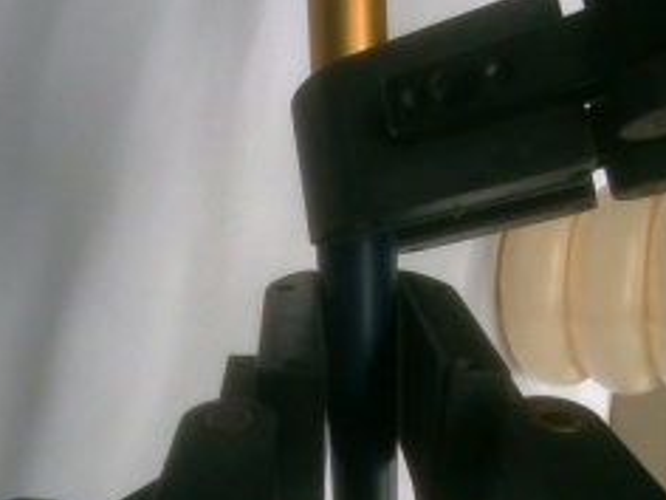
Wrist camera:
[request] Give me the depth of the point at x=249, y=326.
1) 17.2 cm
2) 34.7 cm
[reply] 1)
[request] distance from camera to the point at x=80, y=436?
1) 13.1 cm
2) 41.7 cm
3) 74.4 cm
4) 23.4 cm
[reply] 1)
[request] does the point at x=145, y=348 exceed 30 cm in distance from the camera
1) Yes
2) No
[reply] 2)
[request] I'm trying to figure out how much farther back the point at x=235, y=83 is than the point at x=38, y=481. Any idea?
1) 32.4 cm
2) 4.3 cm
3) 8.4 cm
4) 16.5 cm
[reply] 2)
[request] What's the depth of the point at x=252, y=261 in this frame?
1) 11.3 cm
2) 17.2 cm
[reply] 2)
